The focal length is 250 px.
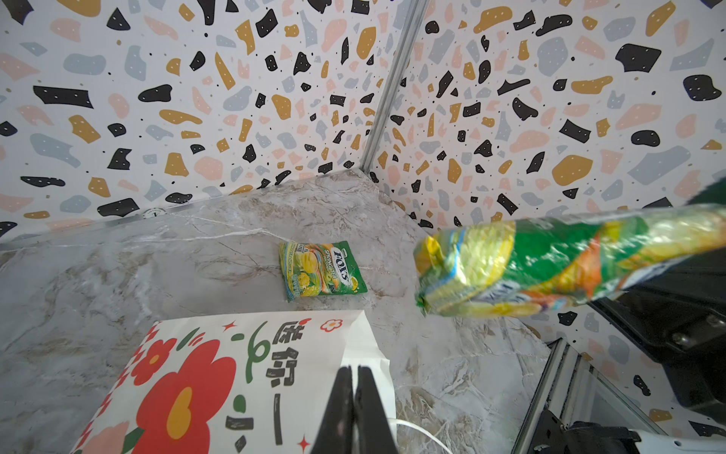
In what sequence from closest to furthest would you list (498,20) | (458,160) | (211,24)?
(211,24), (498,20), (458,160)

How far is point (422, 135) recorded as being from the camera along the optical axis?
2.428ft

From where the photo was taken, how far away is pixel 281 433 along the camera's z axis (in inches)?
5.77

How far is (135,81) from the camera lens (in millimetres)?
395

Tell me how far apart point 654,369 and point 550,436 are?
309mm

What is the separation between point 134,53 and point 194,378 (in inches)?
17.63

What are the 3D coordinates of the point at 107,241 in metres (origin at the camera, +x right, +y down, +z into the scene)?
(-0.442, 0.001, 0.445)

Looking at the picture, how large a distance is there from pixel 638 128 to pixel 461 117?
327 millimetres

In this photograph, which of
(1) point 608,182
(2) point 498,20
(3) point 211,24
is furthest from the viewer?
(2) point 498,20

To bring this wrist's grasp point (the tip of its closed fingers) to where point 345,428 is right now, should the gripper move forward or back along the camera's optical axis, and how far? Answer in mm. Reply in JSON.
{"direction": "back", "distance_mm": 27}

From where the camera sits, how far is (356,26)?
56.9 cm

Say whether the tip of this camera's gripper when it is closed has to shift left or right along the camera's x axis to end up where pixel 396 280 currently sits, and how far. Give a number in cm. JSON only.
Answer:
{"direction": "right", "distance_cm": 8.8}

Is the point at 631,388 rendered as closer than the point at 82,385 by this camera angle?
No

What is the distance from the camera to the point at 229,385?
179 mm

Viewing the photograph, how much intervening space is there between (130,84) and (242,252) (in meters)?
0.302

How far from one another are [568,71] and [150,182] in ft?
2.783

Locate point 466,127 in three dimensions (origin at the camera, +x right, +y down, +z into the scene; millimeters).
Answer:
(278, -271, 654)

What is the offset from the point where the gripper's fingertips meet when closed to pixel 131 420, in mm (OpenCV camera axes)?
(-175, 79, 101)

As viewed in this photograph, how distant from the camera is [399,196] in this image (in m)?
0.863

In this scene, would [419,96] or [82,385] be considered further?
[419,96]

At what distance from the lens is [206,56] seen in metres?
0.432

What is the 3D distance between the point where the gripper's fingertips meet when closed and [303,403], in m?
0.081

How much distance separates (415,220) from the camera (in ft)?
2.770

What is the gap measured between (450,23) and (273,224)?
2.020ft

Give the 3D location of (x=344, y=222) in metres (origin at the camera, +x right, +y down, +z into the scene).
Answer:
(-0.037, -0.043, 0.666)

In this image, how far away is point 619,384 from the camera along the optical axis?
0.574 metres
